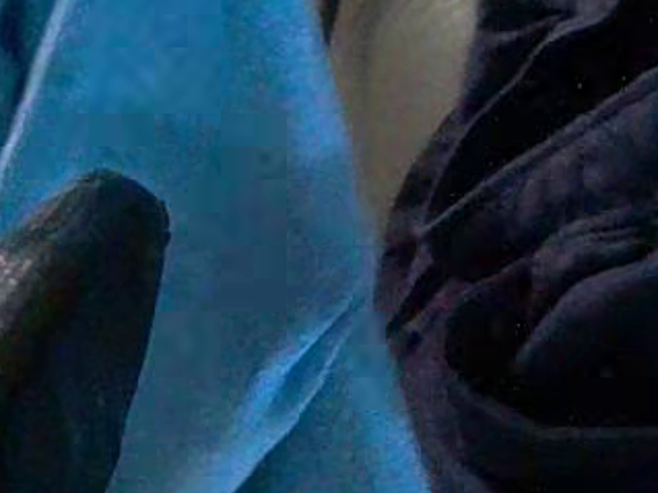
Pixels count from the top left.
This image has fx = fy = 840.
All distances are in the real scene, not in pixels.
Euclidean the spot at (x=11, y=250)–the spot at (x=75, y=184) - 18 mm
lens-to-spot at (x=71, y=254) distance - 77 mm
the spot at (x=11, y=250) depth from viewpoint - 76 mm
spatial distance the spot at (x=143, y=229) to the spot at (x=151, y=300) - 11 mm
